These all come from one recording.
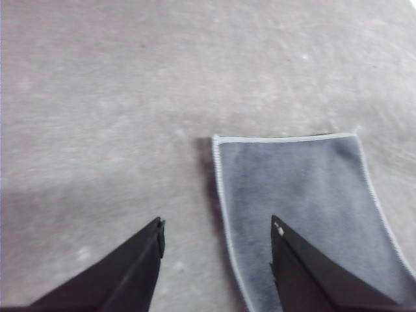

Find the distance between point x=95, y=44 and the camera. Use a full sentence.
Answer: The distance from the camera to point x=95, y=44 comes out to 31.6 cm.
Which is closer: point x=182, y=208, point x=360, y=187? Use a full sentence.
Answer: Out of point x=182, y=208 and point x=360, y=187, closest to the camera is point x=182, y=208.
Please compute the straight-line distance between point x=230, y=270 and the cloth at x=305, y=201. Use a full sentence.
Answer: In the real scene, point x=230, y=270 and the cloth at x=305, y=201 are separated by 13.3 cm, point to point.
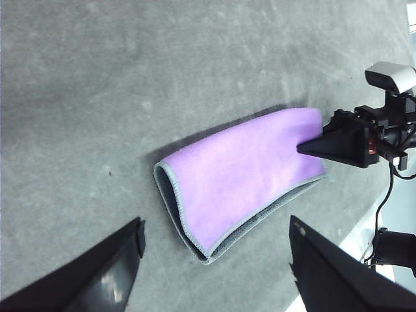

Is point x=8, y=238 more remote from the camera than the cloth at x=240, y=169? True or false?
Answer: False
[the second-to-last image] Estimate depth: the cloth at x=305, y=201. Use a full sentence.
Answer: In camera coordinates, the cloth at x=305, y=201 has a depth of 35.2 cm.
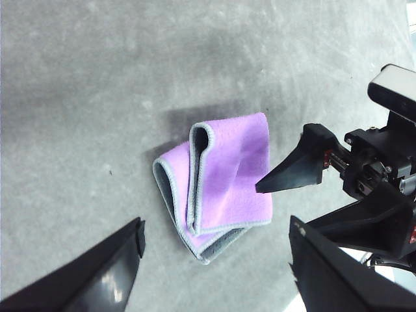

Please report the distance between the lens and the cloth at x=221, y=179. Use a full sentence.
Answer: From where the picture was taken, the cloth at x=221, y=179 is about 29.5 cm away.
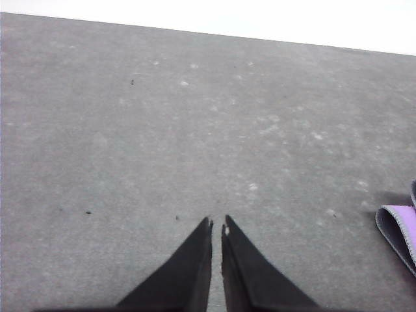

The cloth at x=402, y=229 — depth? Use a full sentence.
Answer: The camera is separated from the cloth at x=402, y=229 by 25.1 cm.
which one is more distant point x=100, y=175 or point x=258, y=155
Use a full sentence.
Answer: Given point x=100, y=175 and point x=258, y=155, the farther one from the lens is point x=258, y=155.
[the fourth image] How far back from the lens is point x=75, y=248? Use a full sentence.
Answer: Seen from the camera, point x=75, y=248 lies at a depth of 22.1 cm.
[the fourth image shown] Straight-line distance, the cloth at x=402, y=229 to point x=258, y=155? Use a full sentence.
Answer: The Euclidean distance from the cloth at x=402, y=229 to point x=258, y=155 measures 15.5 cm.
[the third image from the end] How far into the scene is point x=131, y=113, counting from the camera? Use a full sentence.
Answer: Relative to the camera, point x=131, y=113 sits at a depth of 26.2 cm.
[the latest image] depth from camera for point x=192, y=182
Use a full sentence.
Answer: The distance from the camera to point x=192, y=182 comes out to 29.4 cm.
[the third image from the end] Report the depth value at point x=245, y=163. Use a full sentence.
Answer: Measured from the camera, point x=245, y=163 is 33.2 cm away.
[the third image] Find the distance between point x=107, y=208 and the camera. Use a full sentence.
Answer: The scene depth at point x=107, y=208 is 24.5 cm.
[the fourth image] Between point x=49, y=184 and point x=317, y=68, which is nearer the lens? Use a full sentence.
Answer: Of point x=49, y=184 and point x=317, y=68, the one nearer the lens is point x=49, y=184.
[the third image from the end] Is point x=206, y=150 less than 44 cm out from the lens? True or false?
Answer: True
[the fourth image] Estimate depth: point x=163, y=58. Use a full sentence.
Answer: As far as I can tell, point x=163, y=58 is 53.8 cm from the camera.
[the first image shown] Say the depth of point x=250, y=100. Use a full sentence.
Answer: Looking through the camera, point x=250, y=100 is about 38.6 cm away.
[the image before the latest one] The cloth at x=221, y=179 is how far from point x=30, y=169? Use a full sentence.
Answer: The distance from point x=30, y=169 to the cloth at x=221, y=179 is 16.1 cm.
